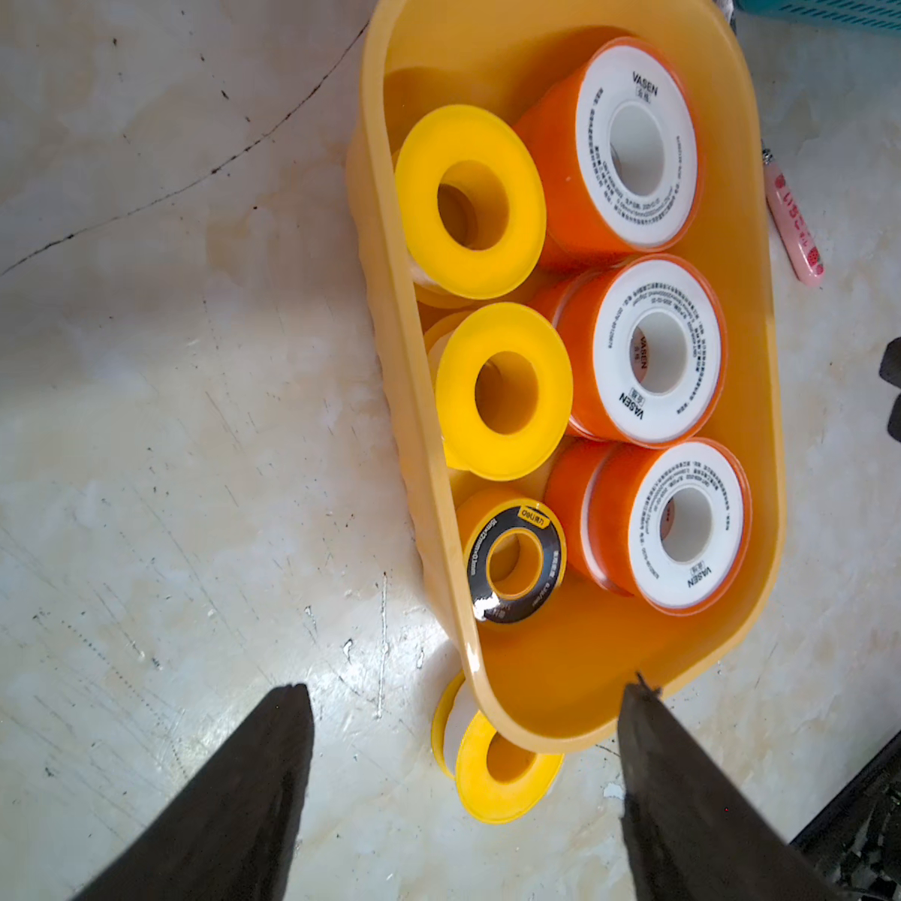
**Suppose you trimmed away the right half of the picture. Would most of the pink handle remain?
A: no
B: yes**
A

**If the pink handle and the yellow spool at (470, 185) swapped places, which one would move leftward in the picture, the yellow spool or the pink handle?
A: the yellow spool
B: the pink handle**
B

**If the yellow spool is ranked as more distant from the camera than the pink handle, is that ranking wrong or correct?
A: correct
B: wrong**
B

